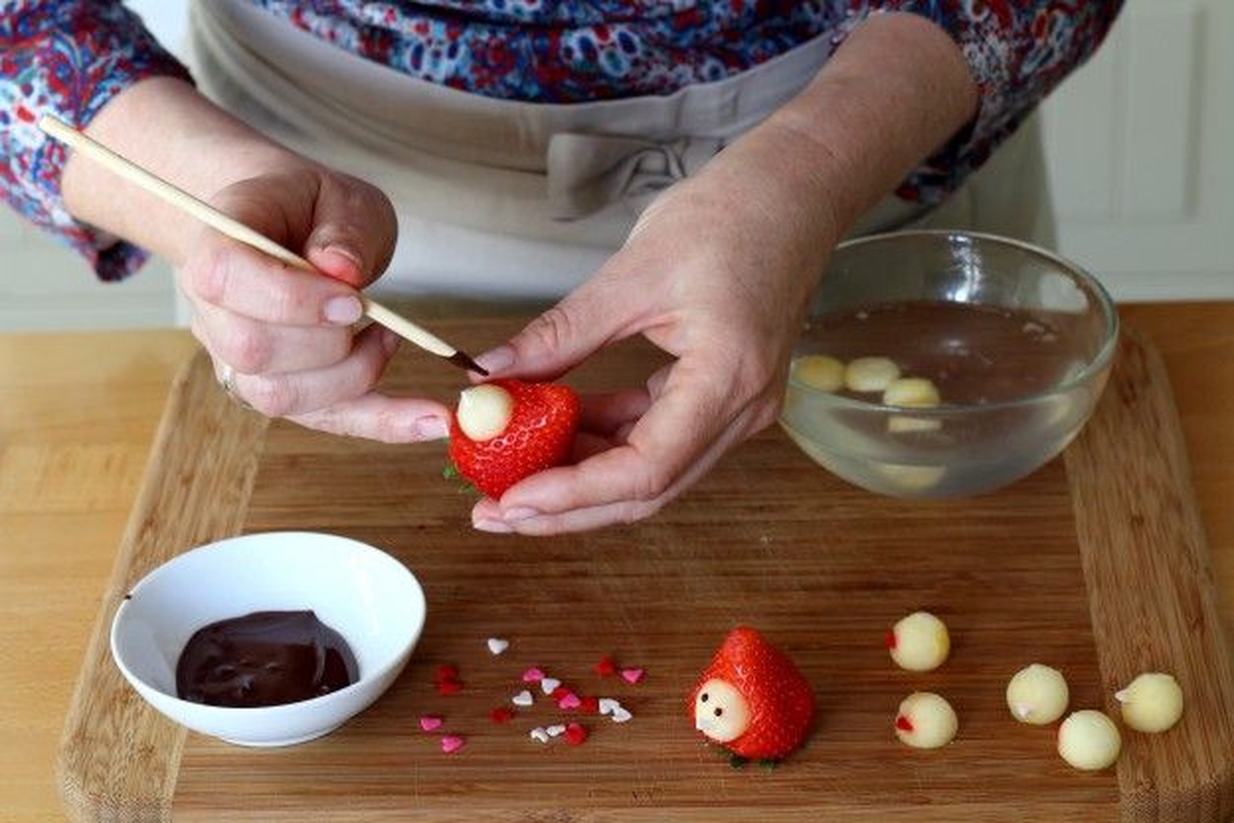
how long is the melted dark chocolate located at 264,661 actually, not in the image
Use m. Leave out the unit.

0.060

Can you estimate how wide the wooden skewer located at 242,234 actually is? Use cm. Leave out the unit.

0.5

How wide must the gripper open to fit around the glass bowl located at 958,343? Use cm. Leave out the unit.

13.6

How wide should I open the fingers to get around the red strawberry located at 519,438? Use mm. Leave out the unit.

34

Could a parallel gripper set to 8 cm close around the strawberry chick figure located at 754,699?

yep

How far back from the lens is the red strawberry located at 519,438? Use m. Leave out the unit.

1.038

